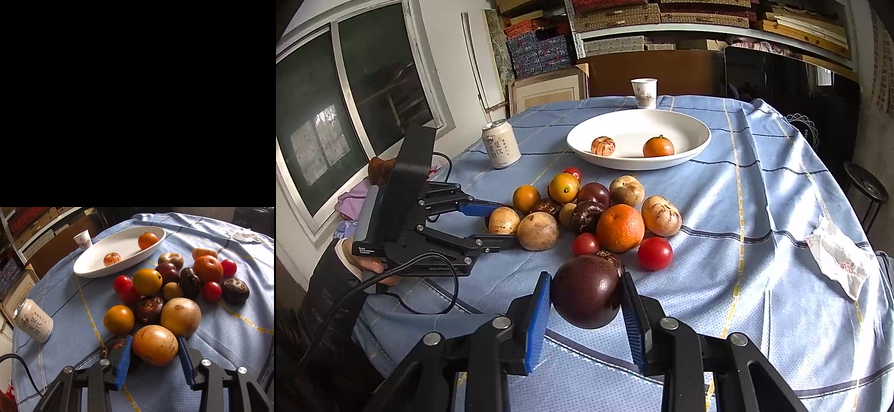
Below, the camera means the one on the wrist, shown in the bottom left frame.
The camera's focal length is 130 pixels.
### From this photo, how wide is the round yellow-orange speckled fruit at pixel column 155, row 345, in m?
Roughly 0.041 m.

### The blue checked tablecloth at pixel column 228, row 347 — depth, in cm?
Around 11.2 cm.

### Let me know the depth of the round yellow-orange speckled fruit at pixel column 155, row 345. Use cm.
Estimated at 9.8 cm.

